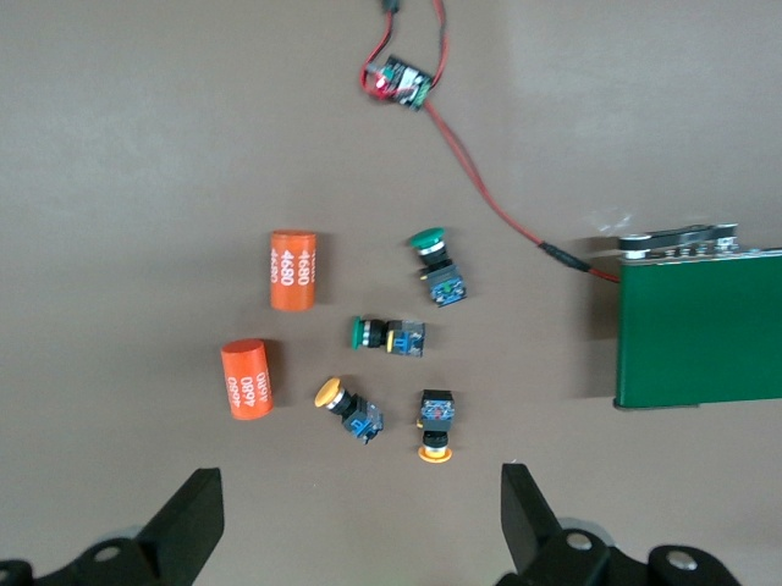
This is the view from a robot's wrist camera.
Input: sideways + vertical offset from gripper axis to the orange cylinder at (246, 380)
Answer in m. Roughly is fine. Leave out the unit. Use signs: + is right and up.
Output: -0.15, -0.06
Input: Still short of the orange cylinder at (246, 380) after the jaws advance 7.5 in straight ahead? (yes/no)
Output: Yes
